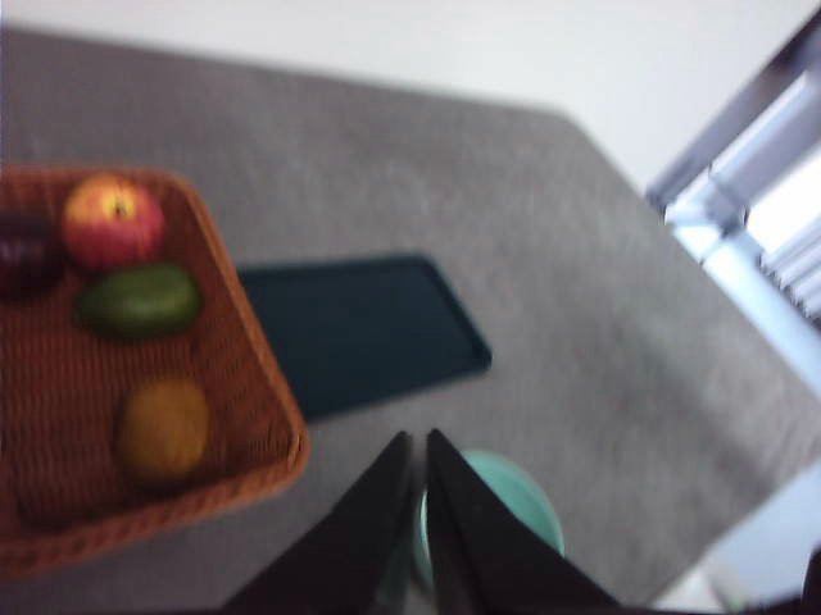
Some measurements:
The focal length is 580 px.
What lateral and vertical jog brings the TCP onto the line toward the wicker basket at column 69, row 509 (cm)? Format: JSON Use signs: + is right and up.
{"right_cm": -21.2, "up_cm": -16.6}
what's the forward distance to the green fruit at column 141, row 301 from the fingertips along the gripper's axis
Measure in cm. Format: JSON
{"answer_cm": 27.8}
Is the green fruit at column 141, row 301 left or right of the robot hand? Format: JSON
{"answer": "left"}
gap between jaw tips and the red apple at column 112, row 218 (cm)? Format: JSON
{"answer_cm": 37.6}
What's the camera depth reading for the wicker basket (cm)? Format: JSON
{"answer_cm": 35.2}
